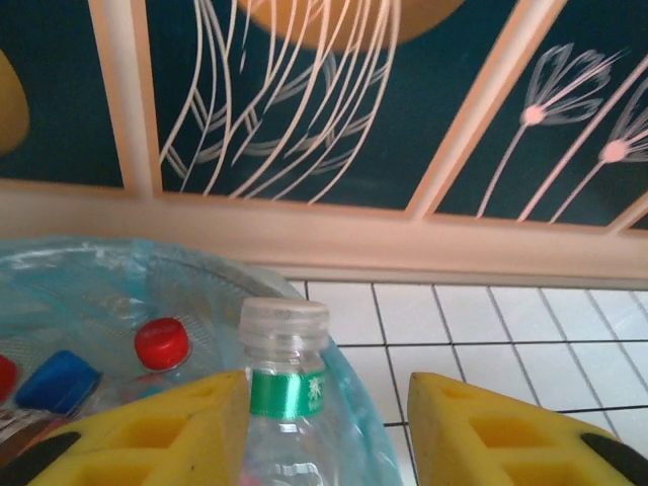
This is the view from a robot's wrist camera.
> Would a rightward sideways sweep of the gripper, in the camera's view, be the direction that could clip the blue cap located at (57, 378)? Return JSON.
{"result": "no"}
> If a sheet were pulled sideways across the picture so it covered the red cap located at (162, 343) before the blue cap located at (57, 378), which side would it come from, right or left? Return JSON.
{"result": "right"}
